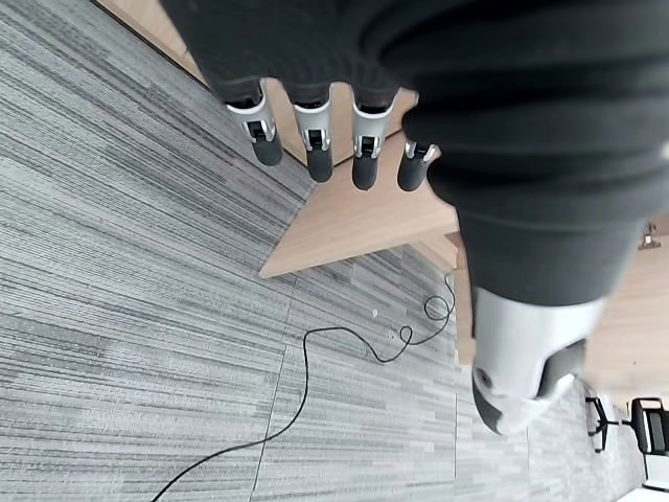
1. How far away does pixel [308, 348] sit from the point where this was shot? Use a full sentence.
Seen from the camera, pixel [308, 348] lies at a depth of 34.4 inches.
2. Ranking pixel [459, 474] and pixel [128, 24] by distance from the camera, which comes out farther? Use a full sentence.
Of the two, pixel [459, 474] and pixel [128, 24], the farther is pixel [459, 474].
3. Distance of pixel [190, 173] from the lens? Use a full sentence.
The depth of pixel [190, 173] is 27.8 inches.
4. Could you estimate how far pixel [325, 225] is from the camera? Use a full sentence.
Looking through the camera, pixel [325, 225] is about 28.0 inches away.
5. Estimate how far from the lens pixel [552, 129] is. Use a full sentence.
Seen from the camera, pixel [552, 129] lies at a depth of 2.0 inches.
